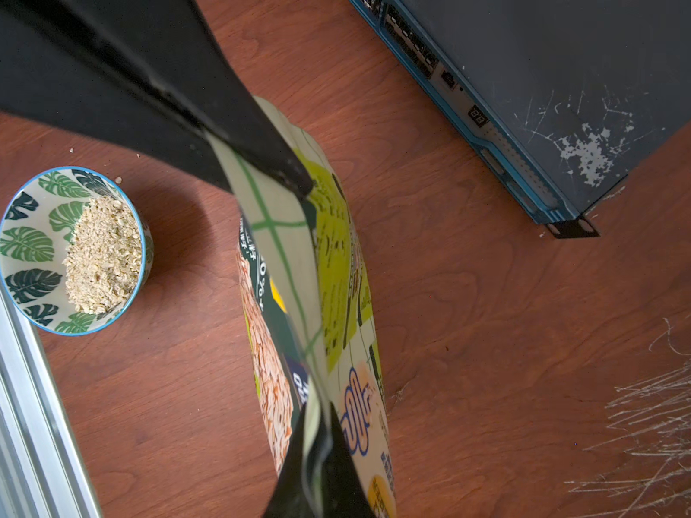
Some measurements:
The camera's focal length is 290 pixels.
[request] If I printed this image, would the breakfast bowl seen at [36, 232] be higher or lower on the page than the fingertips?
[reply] Higher.
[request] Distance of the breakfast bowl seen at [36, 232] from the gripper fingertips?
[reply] 29.3 centimetres.
